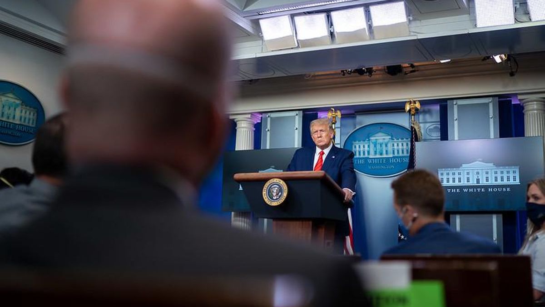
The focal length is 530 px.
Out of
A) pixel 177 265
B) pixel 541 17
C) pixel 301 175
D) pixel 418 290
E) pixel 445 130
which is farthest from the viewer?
pixel 445 130

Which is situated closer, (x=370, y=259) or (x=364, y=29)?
(x=364, y=29)

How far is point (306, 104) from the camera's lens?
6871mm

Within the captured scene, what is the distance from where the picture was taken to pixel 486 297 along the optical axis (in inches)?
36.5

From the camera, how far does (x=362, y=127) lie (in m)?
6.63

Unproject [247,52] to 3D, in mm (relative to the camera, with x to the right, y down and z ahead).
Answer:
(-287, -1149, 6062)

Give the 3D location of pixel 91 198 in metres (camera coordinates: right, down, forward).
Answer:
(-0.17, 0.04, 0.50)

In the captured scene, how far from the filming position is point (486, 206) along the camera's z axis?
207 inches

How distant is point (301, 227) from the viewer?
312 centimetres

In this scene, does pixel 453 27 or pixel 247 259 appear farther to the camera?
pixel 453 27

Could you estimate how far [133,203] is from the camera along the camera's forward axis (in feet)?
1.63

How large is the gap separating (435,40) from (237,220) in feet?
10.1

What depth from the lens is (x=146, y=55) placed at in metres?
0.52

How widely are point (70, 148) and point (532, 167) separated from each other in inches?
211

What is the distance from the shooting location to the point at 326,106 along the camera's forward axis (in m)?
6.82

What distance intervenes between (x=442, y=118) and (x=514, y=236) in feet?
5.36

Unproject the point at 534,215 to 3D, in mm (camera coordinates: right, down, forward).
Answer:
(1607, 381, 3260)

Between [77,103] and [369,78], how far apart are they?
625 centimetres

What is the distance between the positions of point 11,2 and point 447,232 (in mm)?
5048

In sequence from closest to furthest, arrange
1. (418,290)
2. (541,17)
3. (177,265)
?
(177,265) → (418,290) → (541,17)

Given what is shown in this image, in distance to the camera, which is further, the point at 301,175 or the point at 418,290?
the point at 301,175

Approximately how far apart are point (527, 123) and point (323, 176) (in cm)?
375

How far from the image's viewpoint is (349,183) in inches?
170
